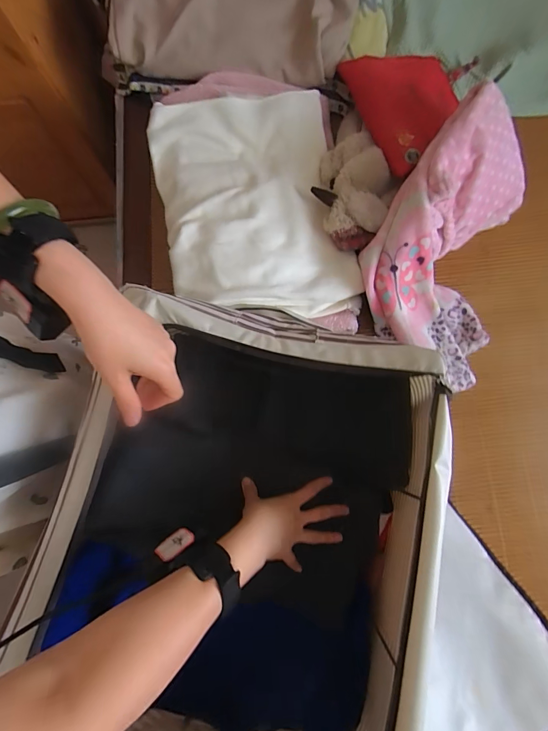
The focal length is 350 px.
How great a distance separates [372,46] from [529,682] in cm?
122.4

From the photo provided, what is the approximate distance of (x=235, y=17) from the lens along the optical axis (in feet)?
2.546

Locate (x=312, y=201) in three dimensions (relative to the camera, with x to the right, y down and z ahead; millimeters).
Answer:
(77, -327, 705)

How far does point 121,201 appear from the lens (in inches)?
33.97

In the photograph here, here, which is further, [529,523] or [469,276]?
[469,276]

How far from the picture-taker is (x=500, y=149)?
667 mm

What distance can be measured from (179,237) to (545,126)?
0.947m

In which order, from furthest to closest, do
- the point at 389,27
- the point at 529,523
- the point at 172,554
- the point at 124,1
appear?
1. the point at 389,27
2. the point at 124,1
3. the point at 529,523
4. the point at 172,554

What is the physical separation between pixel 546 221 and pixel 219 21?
0.860m

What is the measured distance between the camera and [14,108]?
83.3 cm

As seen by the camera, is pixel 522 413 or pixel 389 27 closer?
pixel 522 413

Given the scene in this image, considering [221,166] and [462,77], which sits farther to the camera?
[462,77]

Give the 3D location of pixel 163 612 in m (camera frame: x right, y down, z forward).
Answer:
(-0.087, 0.193, 0.278)

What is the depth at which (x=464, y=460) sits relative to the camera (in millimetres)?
689

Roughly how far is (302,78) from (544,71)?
0.634 m

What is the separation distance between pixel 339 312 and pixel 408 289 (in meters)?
0.134

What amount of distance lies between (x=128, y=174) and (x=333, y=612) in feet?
3.218

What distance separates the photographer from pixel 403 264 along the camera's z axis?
64.8 centimetres

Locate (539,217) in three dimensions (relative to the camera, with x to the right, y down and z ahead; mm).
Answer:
(615, -343, 820)

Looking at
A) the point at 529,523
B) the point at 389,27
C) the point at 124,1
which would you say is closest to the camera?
the point at 529,523

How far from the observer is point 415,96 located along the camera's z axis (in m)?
0.716

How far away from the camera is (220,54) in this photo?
0.803 m

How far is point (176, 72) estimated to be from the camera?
0.793m
